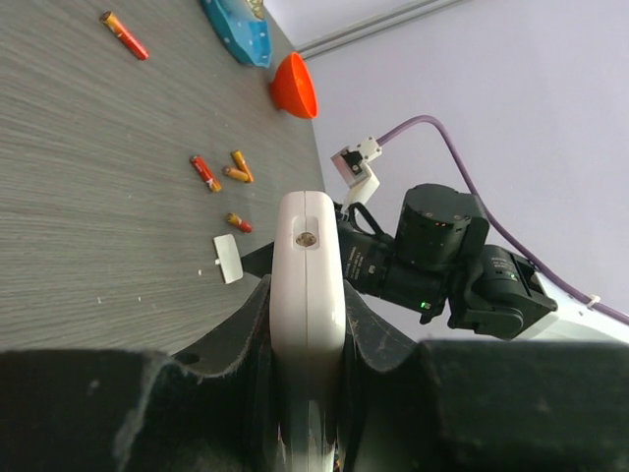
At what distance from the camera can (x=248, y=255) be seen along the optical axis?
0.414 m

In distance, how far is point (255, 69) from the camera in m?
0.610

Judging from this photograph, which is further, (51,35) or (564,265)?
(564,265)

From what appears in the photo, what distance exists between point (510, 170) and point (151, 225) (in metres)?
0.738

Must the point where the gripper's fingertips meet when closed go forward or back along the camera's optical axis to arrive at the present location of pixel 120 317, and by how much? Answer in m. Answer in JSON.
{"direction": "forward", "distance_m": 0.110}

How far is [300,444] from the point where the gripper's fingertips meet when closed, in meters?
0.061

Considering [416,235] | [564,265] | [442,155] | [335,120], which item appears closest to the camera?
[416,235]

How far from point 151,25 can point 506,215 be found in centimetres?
71.4

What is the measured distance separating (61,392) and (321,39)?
1.016 metres

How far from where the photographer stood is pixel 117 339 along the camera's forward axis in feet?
0.828

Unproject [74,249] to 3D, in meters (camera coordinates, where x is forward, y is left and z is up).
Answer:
(0.237, 0.150, -0.007)

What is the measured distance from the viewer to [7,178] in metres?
0.208

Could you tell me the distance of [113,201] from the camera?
0.276 m

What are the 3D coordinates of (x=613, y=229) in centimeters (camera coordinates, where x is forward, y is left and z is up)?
(73.3, -57.4, 1.6)

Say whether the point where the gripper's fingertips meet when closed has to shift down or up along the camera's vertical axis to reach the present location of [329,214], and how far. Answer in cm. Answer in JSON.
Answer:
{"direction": "up", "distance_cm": 2.5}

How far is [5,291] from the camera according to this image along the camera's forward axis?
0.194 m

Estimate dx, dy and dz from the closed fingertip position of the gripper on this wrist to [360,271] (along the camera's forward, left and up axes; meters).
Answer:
(0.214, -0.045, -0.013)

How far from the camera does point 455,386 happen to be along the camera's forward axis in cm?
3.6

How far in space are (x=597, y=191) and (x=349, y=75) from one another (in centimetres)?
58.2

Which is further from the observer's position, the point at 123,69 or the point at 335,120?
the point at 335,120

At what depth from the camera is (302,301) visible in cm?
8.3

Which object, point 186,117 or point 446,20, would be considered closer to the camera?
point 186,117

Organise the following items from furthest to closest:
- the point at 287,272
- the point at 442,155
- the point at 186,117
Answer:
the point at 442,155
the point at 186,117
the point at 287,272

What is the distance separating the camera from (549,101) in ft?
2.582

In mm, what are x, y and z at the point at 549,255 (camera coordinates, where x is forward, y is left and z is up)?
(762, -468, -34)

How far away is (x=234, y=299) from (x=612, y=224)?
74.2 centimetres

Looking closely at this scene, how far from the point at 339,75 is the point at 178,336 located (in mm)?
794
